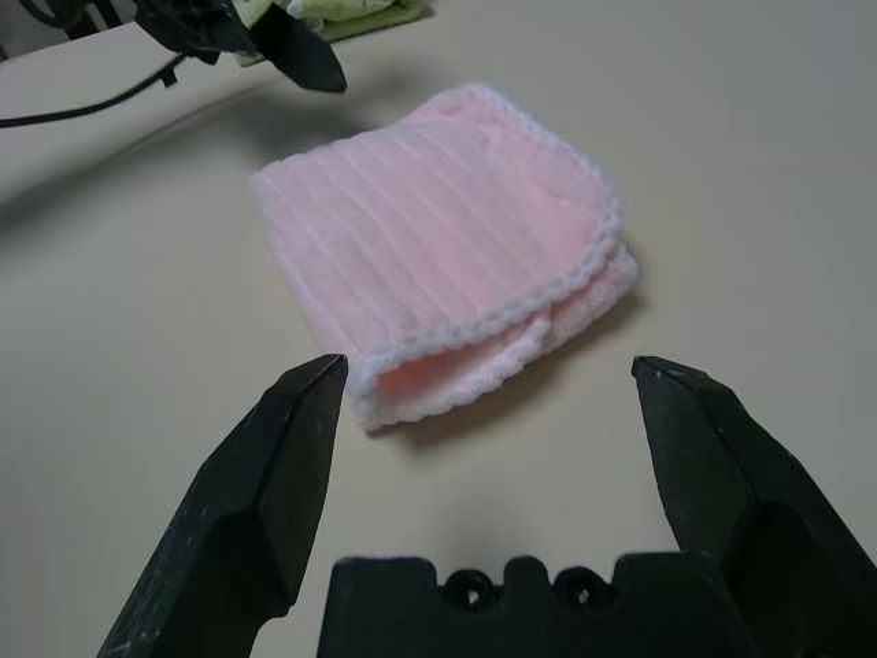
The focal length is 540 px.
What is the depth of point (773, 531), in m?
0.075
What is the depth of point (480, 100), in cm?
28.2
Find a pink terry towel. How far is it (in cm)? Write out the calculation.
Position in the image: (448, 246)
Endpoints: (305, 310), (607, 184)
Size in the image = sqrt((607 - 305)^2 + (310 - 184)^2) = 327 px
True size ≈ 13.8 cm
Depth = focal length * true size / size in the image = 540 * 13.8 / 327 = 22.8 cm
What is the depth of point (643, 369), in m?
0.118
